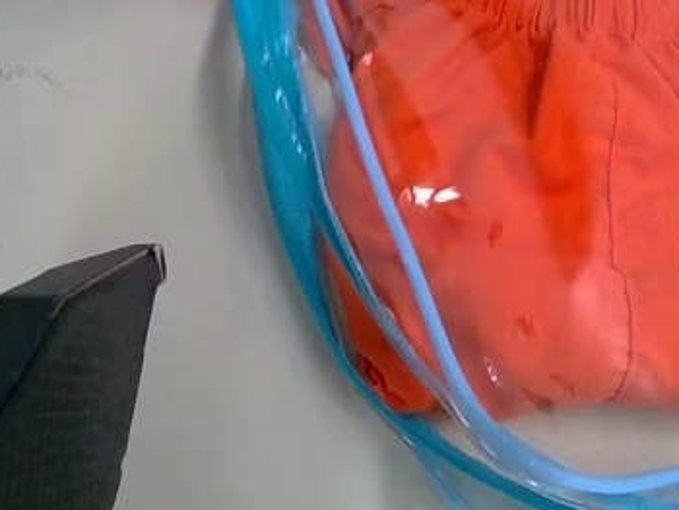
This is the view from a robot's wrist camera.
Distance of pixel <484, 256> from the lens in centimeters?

About 18.0 cm

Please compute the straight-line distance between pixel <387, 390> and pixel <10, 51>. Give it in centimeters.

About 16.3 cm

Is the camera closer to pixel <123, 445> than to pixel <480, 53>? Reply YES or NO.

YES

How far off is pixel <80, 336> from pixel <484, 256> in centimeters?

About 11.9 cm

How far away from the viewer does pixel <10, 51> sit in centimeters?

About 24.5 cm

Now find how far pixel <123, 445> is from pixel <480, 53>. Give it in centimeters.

About 16.1 cm

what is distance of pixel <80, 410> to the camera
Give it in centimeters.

About 7.8 cm

